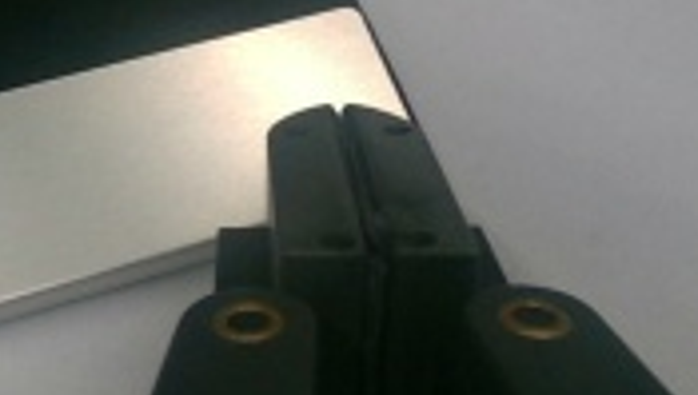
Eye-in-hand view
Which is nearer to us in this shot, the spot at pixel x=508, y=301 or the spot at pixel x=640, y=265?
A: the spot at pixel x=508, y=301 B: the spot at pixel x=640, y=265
A
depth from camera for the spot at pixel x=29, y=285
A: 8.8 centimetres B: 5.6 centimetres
A
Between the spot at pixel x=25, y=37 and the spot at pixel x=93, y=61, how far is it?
1.0 centimetres
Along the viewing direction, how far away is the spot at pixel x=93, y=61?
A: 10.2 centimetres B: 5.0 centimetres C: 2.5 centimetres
A
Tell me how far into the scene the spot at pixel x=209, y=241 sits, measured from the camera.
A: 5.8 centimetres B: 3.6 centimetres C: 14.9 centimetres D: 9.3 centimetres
D
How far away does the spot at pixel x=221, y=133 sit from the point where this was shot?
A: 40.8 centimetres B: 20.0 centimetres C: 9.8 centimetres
C
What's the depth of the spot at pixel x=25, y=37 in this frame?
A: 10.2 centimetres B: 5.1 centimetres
A
